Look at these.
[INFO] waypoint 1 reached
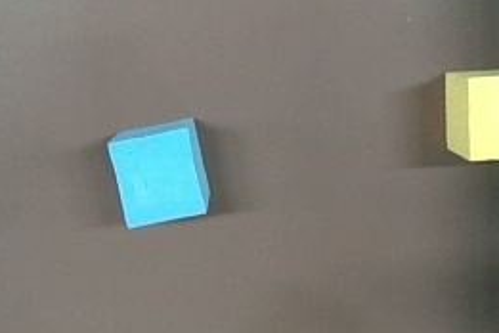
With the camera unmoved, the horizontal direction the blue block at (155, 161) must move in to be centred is right.
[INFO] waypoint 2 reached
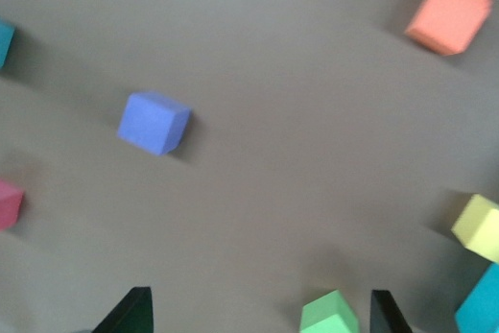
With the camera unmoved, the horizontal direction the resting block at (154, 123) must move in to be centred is right.
